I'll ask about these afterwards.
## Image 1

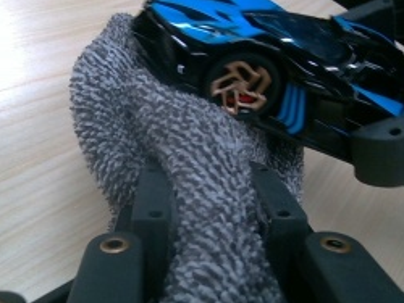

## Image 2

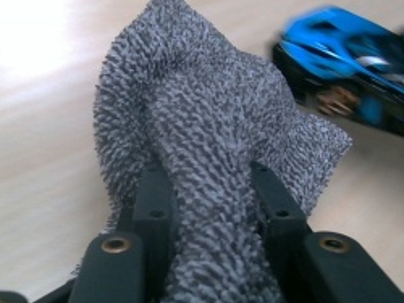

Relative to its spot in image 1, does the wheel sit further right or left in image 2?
right
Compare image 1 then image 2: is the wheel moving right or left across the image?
right
